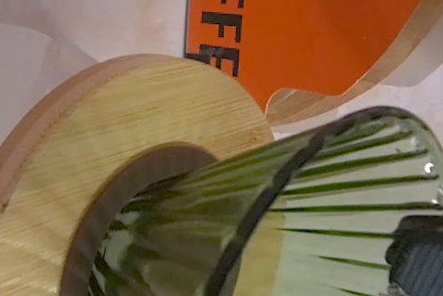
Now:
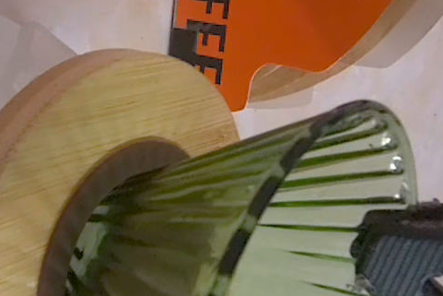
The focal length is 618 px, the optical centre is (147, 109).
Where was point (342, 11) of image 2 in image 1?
[357, 31]
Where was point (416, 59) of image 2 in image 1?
out of view
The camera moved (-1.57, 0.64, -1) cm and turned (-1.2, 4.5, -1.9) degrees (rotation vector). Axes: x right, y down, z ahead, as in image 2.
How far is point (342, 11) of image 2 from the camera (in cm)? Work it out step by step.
Same point in image 1: (357, 31)
Lens distortion: small, but non-square pixels can throw off triangulation
Depth ≈ 23.4 cm
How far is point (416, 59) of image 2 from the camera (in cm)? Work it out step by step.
Same point in image 1: out of view, so can't triangulate
Depth ≈ 49.5 cm
